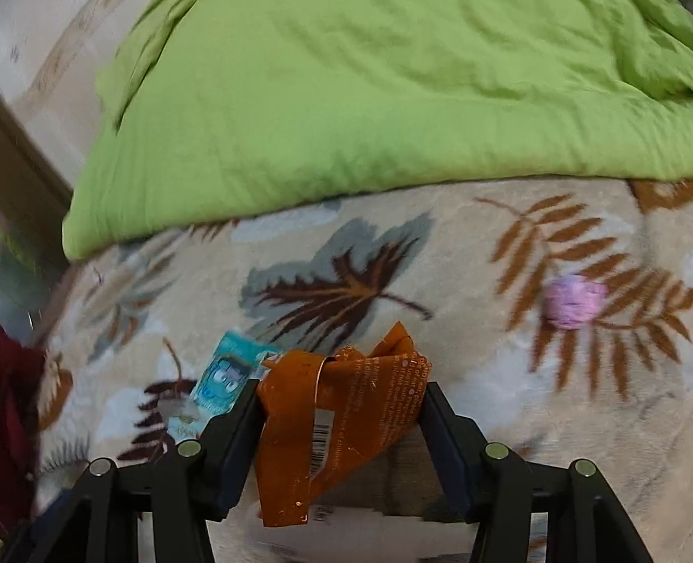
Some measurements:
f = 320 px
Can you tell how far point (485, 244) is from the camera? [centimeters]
18.8 cm

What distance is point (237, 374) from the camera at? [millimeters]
168 mm

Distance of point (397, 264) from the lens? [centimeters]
20.4 cm

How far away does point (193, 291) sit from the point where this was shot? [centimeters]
26.7 cm

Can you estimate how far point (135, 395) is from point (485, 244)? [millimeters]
275 mm

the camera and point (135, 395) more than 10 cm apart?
yes

